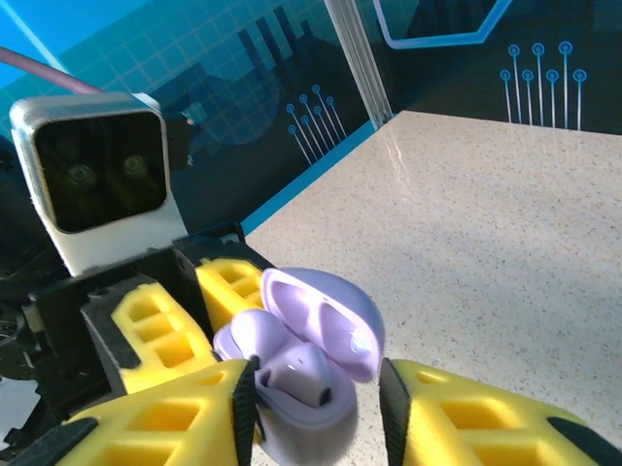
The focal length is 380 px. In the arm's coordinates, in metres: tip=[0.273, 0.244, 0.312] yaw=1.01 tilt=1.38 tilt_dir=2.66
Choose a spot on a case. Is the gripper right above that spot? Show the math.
Case: pixel (311, 413)
Spot straight below the gripper: (318, 378)
Gap right in the picture ≈ -0.002 m
Gap up in the picture ≈ -0.008 m
Picture right, in the arm's axes = (cos(yaw), sin(yaw)) = (cos(1.01), sin(1.01)) = (0.532, 0.847)
Picture up, in the arm's axes = (-sin(yaw), cos(yaw)) = (-0.847, 0.532)
Move = gap right × picture right + gap up × picture up = -0.002 × (0.532, 0.847) + (-0.008) × (-0.847, 0.532) = (0.006, -0.006) m
Goal = tip + move = (0.273, 0.244) + (0.006, -0.006) = (0.279, 0.238) m
Length of the move = √(0.006² + (-0.006)²) = 0.008 m
Lined up (within 0.02 m)? 0.008 < 0.02, so yes
